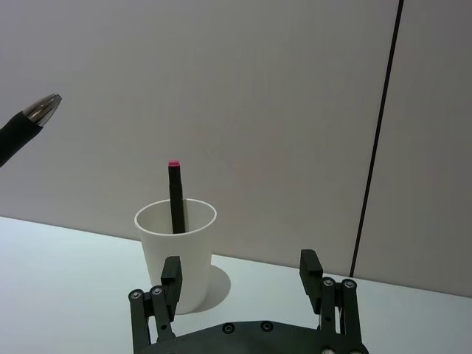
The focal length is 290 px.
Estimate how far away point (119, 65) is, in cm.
38.0
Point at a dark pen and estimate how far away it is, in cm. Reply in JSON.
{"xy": [23, 127], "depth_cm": 13.1}
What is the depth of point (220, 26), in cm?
32.9
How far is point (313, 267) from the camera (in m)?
0.149
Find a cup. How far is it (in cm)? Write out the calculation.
Position in the image: (161, 243)
Endpoints: (143, 251), (210, 259)
Apparent size = √((210 − 143)² + (259 − 251)²) = 67 px
Physical size ≈ 7.2 cm
Distance = focal length × physical size ÷ apparent size = 290 × 7.2 ÷ 67 = 31.2 cm
